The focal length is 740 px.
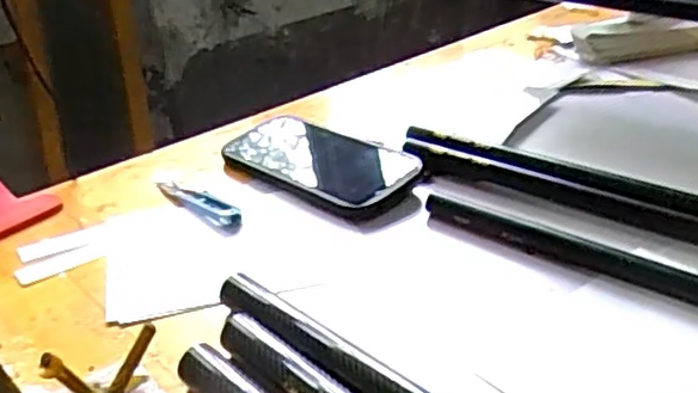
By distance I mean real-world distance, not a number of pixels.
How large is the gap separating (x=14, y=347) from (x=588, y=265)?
33.9 centimetres

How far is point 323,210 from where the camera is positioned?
1.709ft

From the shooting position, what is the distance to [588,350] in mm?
425

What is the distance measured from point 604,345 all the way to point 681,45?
47.0 cm

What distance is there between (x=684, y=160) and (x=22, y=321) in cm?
50.0

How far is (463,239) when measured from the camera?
497 millimetres

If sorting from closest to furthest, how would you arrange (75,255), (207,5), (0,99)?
(75,255) → (0,99) → (207,5)

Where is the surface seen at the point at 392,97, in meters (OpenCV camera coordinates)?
(0.046, -0.106, 0.782)

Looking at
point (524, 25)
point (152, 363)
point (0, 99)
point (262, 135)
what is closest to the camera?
point (152, 363)

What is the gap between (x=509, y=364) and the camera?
43.6 cm

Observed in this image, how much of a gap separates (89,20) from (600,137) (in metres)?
1.06

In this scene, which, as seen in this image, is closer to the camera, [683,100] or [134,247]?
[134,247]

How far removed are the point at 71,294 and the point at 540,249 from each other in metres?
0.29

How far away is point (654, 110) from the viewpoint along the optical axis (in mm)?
657

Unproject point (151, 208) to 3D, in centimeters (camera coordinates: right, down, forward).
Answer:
(-14.7, 0.9, 54.1)

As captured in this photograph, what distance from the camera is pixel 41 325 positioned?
425 mm

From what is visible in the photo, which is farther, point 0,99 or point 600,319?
point 0,99

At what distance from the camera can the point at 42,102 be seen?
1.44 metres

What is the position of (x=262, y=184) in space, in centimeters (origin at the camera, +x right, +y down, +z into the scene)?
(-6.7, -0.9, 56.4)

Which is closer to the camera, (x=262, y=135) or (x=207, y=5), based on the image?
(x=262, y=135)

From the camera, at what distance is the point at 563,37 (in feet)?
2.66

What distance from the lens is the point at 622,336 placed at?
421mm

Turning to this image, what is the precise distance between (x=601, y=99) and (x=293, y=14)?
4.137 ft
